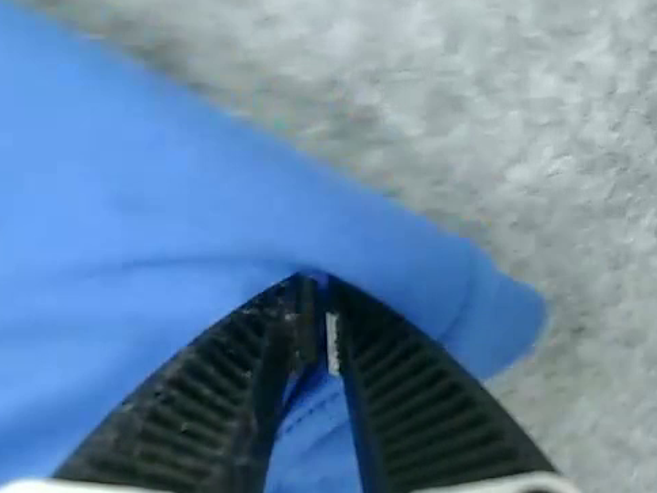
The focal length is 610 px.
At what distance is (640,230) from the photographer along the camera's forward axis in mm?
127

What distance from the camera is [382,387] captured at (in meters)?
0.101

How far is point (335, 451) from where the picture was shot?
0.141 meters

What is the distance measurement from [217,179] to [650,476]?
129 mm

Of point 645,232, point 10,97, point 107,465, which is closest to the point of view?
point 107,465

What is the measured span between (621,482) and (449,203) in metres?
0.089

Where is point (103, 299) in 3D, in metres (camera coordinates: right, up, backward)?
(-0.045, -0.011, -0.124)

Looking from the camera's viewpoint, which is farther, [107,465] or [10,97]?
[10,97]

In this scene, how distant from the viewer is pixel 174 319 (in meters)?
0.126

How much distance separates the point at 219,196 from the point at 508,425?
65 millimetres

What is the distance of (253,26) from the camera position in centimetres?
10.8

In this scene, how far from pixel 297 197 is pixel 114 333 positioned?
0.154ft

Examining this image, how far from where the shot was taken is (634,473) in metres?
0.154

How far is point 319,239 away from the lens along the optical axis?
4.82 inches

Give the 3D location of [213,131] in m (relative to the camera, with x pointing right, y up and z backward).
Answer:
(-0.021, 0.021, -0.113)

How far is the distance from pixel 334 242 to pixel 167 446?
1.99 inches

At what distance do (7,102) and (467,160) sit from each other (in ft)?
0.277

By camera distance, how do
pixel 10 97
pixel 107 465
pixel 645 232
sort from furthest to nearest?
pixel 645 232 > pixel 10 97 > pixel 107 465

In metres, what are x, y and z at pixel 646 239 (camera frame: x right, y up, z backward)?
(0.066, 0.001, -0.128)

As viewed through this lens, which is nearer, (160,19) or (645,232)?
(160,19)

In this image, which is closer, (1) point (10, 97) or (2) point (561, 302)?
(1) point (10, 97)

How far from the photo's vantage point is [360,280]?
12.6 centimetres

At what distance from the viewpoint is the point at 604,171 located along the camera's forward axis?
122 mm
